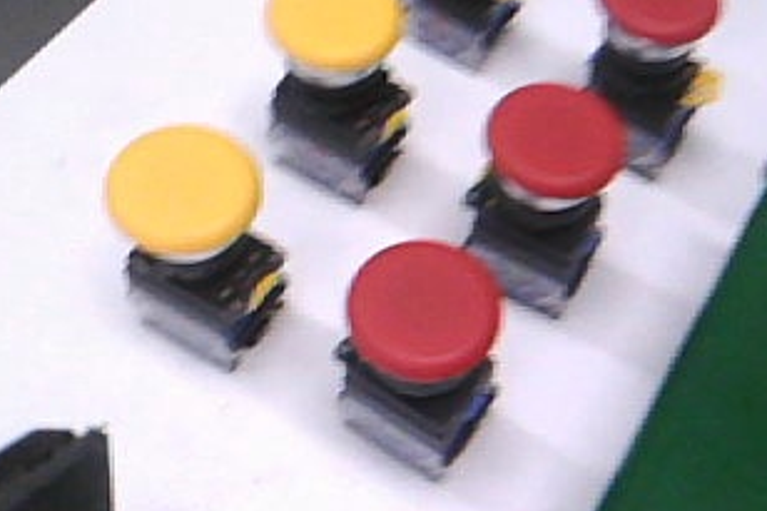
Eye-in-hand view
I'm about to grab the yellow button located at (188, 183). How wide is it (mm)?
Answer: The yellow button located at (188, 183): about 37 mm.
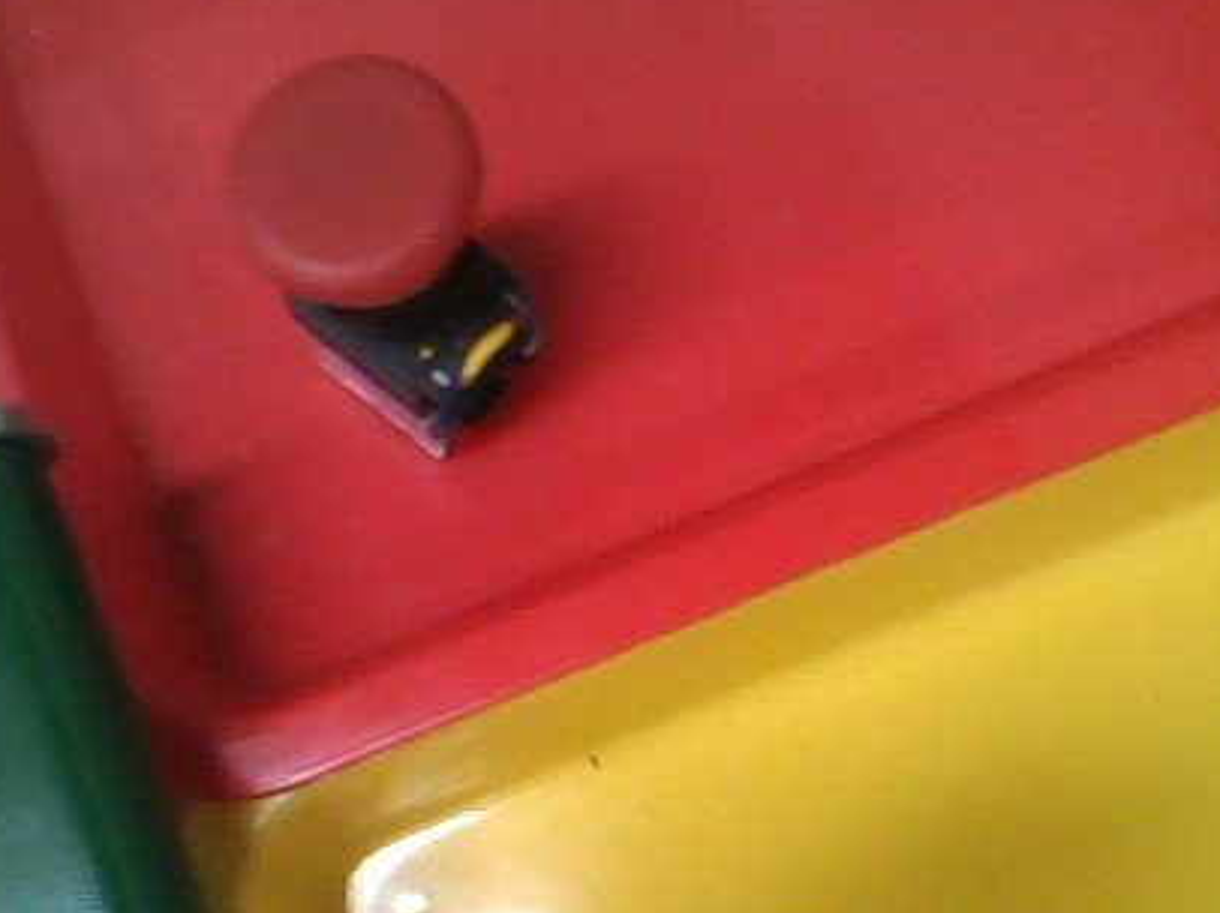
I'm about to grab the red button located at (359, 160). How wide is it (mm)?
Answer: The red button located at (359, 160): about 37 mm.
